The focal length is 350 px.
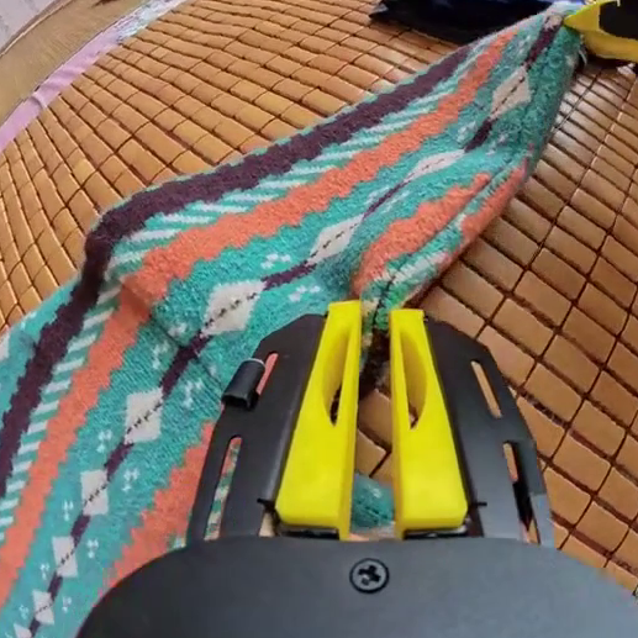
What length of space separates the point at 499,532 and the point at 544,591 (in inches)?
0.63

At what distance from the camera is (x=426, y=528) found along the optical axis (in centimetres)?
6.0

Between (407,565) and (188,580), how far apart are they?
0.037 meters

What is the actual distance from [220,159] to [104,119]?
9.07 inches

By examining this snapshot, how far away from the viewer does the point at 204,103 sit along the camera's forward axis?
343 millimetres

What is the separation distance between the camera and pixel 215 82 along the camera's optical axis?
0.353 m

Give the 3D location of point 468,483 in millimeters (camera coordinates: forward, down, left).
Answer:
(64, 35, -30)

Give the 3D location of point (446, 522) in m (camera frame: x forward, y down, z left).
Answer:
(0.059, 0.041, -0.024)

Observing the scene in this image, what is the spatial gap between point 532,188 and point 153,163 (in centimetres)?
36.4

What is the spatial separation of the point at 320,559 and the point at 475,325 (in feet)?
0.636

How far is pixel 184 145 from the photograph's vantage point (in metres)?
0.324

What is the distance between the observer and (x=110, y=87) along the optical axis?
399 millimetres

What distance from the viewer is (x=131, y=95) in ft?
1.241

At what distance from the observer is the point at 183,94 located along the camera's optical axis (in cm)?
35.5

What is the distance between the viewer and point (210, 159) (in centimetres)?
31.2

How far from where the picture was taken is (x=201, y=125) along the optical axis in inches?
13.00

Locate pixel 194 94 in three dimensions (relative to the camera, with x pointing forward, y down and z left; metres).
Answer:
(0.351, -0.259, 0.158)
